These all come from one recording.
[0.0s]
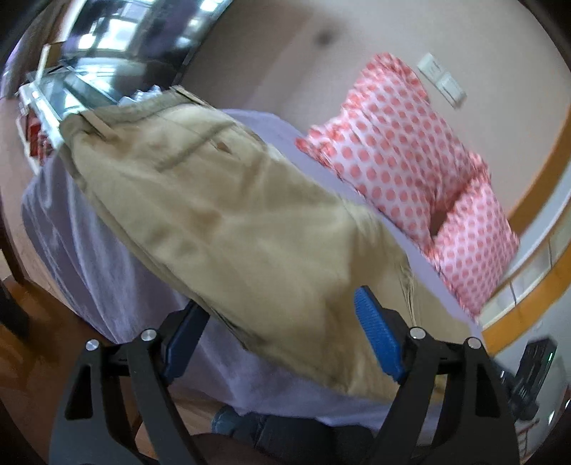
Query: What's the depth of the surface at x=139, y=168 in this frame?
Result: 100mm.
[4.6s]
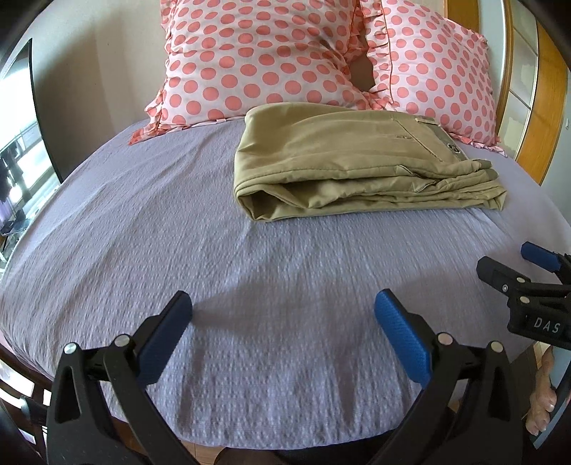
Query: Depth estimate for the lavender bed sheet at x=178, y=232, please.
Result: 155mm.
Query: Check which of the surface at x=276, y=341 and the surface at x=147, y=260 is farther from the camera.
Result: The surface at x=147, y=260.
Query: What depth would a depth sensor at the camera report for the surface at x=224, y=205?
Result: 177mm.
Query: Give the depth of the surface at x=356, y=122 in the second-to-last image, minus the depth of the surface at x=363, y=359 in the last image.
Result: 373mm.
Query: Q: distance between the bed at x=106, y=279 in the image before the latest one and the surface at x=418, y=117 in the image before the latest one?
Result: 710mm.
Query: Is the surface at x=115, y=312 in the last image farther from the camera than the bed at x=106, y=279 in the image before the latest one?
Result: No.
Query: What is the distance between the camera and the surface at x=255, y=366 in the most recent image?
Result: 92mm.
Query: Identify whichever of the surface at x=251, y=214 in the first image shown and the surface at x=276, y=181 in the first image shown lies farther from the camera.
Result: The surface at x=276, y=181 in the first image shown.
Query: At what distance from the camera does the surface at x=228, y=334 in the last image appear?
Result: 104mm.
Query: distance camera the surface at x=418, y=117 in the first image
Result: 464mm.
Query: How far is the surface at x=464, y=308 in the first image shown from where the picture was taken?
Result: 549mm.
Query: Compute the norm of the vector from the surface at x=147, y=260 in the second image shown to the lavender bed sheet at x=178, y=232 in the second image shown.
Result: 34mm.
